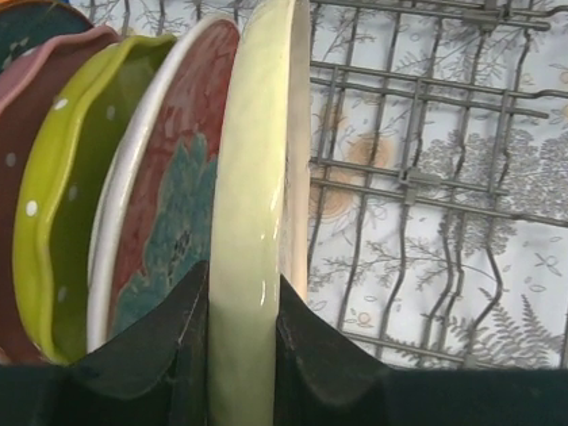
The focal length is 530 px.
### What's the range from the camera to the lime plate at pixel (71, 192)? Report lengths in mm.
203 mm from the camera.

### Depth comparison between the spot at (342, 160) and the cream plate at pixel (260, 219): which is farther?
The spot at (342, 160).

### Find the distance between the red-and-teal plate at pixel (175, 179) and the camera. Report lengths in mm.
Looks like 285 mm.

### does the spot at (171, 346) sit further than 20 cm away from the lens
no

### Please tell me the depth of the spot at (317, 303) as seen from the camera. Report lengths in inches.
Its depth is about 14.9 in.

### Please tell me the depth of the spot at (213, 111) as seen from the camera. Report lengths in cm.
Its depth is about 31.0 cm.

